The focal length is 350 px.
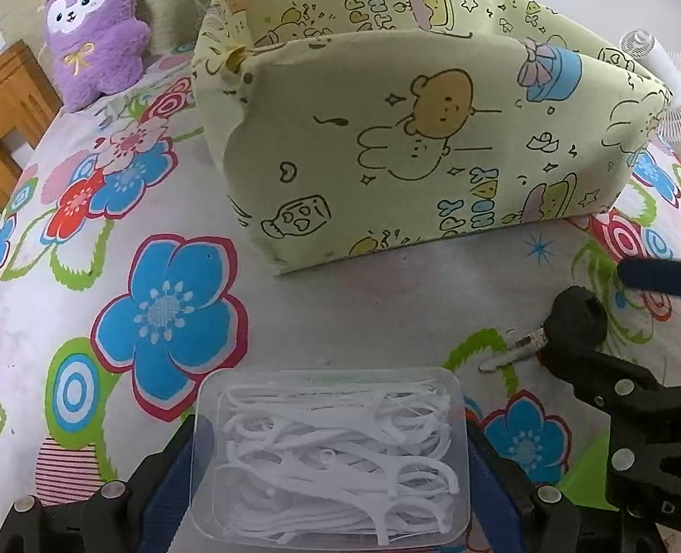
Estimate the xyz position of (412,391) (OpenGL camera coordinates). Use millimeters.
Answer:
(24, -38, -108)

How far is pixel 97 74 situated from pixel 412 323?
0.428 metres

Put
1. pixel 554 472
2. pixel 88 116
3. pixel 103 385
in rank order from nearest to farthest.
1. pixel 554 472
2. pixel 103 385
3. pixel 88 116

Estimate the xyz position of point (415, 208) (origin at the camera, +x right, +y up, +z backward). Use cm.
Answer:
(2.8, 2.6, -12.7)

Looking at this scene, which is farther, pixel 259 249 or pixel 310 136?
pixel 259 249

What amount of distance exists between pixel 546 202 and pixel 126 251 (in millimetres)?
220

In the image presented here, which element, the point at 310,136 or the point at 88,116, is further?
the point at 88,116

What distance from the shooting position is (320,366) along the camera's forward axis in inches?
5.14

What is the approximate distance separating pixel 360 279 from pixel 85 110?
0.416 meters

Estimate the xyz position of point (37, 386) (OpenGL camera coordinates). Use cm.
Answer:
(-16.9, -5.3, -12.8)

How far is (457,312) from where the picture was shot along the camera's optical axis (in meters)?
0.140

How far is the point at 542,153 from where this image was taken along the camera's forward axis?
0.361ft

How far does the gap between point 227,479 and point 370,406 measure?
53 mm

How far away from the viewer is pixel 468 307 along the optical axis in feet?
0.461

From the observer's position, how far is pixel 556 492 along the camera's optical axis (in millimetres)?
62

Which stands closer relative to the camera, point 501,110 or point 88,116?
point 501,110

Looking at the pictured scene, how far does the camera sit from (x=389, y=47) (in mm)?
69

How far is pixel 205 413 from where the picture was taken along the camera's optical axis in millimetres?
104

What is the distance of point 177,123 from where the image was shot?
23.5cm

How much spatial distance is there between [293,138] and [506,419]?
12.4 centimetres

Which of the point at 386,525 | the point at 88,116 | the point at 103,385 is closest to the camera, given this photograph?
the point at 386,525

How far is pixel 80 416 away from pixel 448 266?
190mm

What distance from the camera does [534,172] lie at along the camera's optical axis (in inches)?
4.70
